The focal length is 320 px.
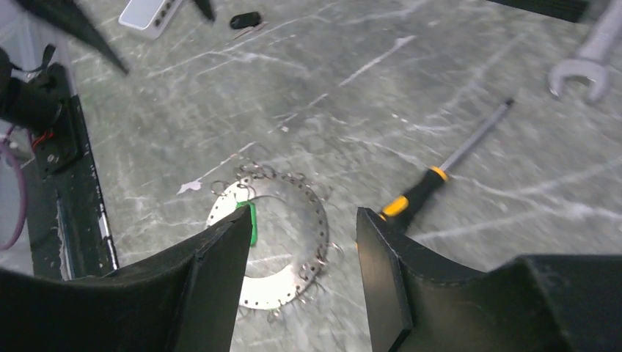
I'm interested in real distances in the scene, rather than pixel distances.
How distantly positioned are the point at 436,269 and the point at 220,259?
6.5cm

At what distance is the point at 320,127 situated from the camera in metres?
0.351

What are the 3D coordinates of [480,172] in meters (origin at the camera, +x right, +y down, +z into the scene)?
(0.150, -0.002, 0.290)

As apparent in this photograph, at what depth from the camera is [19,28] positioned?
588mm

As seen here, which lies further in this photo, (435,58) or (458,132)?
(435,58)

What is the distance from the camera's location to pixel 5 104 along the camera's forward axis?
0.407m

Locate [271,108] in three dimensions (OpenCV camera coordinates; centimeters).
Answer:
(-5.3, -7.9, 37.7)

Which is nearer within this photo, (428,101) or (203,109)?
(428,101)

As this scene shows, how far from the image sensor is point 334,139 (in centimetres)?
34.2

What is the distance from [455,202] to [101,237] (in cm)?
41.4

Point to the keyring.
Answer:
[275,293]

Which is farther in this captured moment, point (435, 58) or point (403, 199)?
point (435, 58)

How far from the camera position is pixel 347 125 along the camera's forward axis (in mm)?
343

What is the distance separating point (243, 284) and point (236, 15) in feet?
1.147

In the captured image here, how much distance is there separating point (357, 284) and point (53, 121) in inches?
19.40

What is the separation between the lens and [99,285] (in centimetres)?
4.6

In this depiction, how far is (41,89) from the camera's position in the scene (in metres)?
0.457

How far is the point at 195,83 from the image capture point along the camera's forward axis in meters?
0.425
